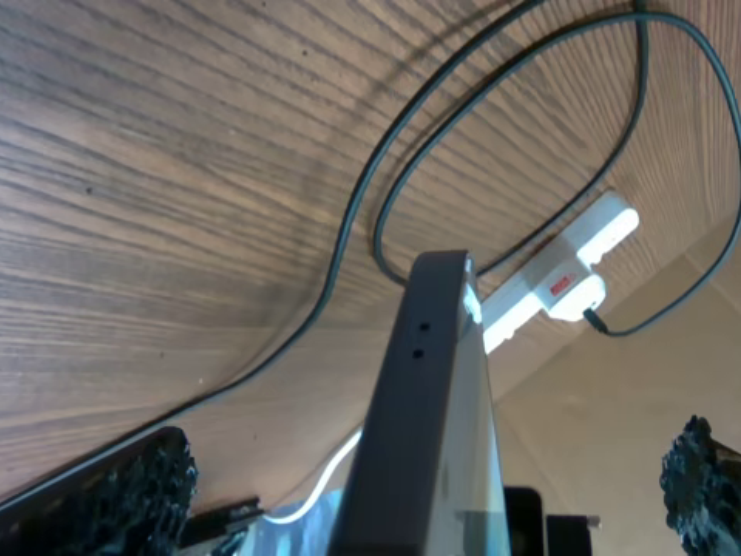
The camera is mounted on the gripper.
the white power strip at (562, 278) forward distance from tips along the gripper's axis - 29.2 centimeters
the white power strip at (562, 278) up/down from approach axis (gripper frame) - down by 10.6 centimeters
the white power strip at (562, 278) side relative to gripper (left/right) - right
